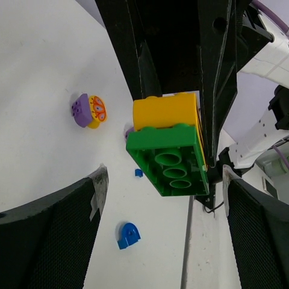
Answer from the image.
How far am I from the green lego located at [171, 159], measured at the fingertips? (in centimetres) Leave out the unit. 3.2
